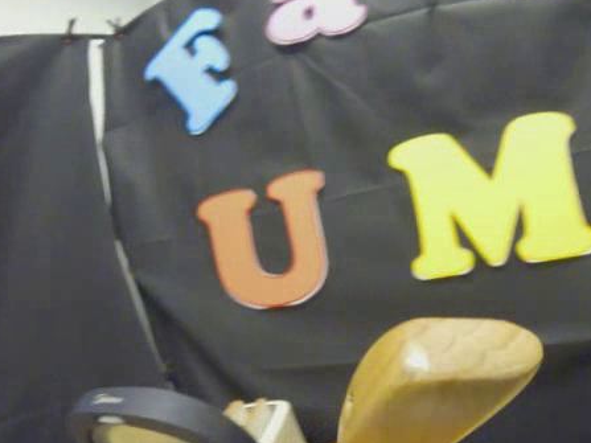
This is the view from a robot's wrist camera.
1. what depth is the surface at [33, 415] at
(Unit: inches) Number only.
36.7
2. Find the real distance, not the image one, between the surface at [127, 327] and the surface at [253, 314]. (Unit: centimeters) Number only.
40.0
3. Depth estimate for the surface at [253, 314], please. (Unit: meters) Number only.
0.956
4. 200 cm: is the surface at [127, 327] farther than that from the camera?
Nope
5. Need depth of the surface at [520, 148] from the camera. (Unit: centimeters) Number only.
69.5
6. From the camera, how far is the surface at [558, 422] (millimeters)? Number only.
629
